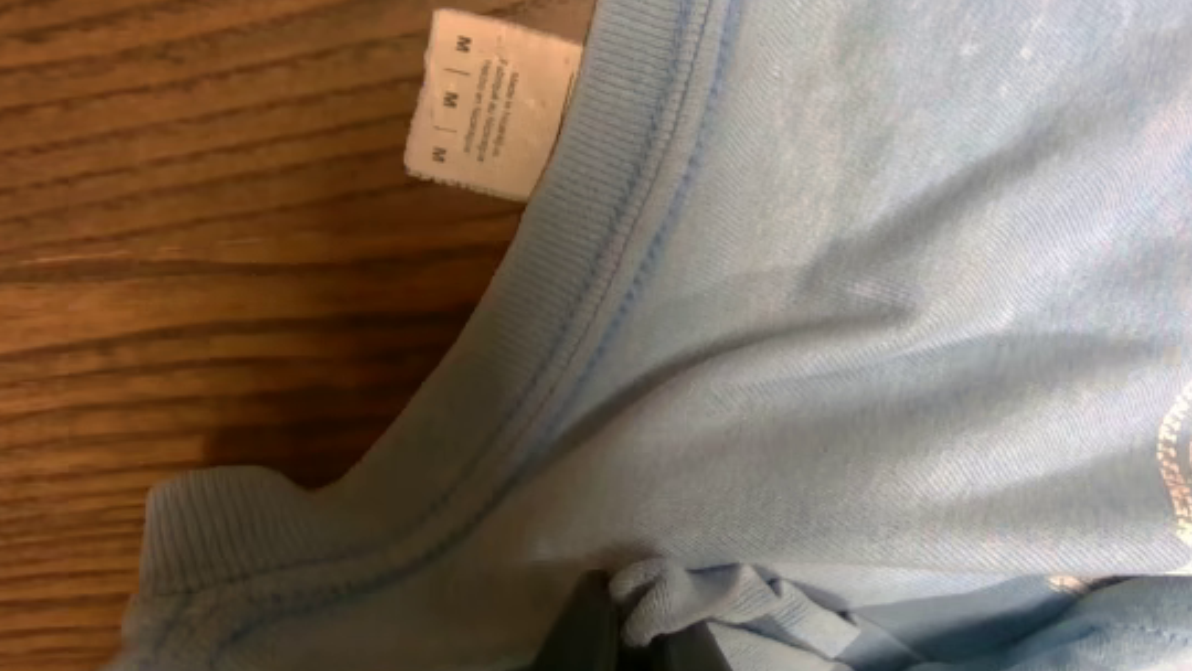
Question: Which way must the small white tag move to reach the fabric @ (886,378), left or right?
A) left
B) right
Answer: B)

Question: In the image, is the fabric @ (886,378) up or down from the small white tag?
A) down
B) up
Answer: A)

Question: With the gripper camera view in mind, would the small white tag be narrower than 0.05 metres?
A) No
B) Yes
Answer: B)

